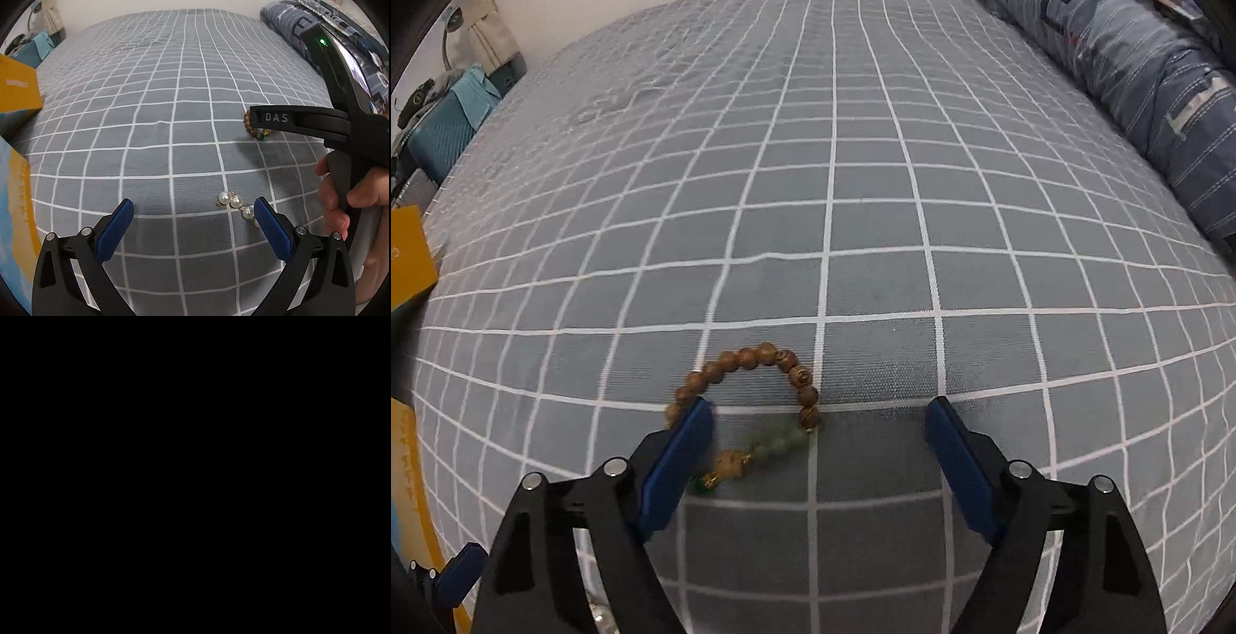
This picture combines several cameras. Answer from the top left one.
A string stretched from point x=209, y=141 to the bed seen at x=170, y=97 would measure 9cm.
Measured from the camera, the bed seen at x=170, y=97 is 20cm away.
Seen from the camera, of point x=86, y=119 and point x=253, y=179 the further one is point x=86, y=119.
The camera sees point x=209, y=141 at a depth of 16cm.
